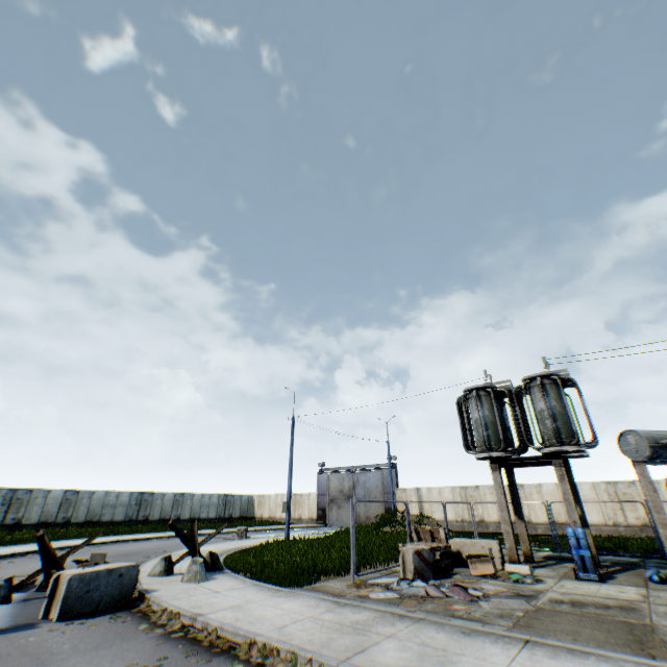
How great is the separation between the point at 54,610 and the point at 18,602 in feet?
7.61

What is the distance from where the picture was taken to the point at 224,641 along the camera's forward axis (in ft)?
19.9

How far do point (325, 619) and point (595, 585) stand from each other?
824cm

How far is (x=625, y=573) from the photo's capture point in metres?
11.0

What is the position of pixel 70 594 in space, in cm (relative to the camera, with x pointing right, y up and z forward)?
(-590, -586, 748)

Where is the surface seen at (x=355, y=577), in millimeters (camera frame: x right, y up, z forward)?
(703, -7672, 10469)

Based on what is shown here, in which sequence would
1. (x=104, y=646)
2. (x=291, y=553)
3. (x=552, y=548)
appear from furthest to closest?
(x=552, y=548)
(x=291, y=553)
(x=104, y=646)

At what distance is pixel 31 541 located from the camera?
21.3 metres

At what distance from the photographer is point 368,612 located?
23.3 ft

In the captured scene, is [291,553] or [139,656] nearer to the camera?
[139,656]

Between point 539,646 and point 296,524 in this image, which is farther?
point 296,524

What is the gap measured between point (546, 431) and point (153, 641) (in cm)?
1295

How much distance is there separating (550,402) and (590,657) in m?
8.97

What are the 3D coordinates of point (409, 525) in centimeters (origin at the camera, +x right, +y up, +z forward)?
(295, -750, 1302)

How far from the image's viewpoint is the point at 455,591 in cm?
881

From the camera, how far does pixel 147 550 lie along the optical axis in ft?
60.3

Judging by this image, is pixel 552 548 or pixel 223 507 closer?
pixel 552 548

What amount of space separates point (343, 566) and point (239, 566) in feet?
12.9

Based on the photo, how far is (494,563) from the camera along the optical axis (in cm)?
1092

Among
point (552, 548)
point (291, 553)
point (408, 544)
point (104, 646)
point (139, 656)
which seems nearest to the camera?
point (139, 656)

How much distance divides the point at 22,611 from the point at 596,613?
13.0 meters

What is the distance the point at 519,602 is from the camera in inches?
306

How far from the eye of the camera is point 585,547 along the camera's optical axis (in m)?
10.3
